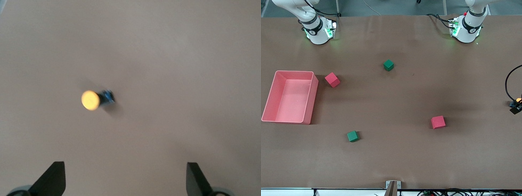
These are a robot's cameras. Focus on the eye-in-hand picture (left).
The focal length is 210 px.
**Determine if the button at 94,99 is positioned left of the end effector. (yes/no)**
yes

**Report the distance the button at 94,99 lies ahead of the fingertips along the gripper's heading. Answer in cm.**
25.9 cm

